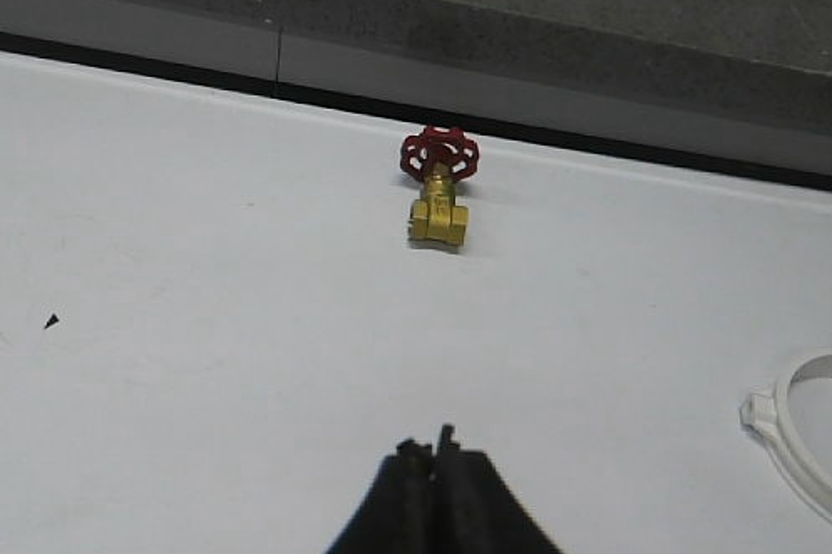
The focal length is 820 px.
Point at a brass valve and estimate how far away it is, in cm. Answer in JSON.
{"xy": [441, 156], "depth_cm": 52.2}
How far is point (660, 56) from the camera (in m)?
0.551
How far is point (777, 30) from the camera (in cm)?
58.4
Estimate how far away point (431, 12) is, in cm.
53.0
